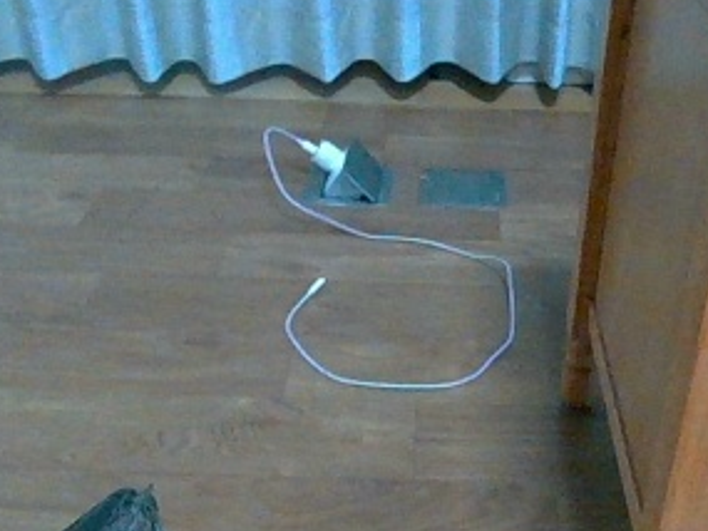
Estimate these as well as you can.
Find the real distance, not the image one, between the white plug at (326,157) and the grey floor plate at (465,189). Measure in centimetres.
20.3 centimetres.

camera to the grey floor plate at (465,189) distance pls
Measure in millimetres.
1397 millimetres.

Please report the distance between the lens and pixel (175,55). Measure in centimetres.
173.9 centimetres.

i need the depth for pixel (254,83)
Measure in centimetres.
177.5 centimetres.

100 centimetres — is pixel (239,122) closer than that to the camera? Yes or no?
No.

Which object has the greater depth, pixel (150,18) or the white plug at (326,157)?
Pixel (150,18).

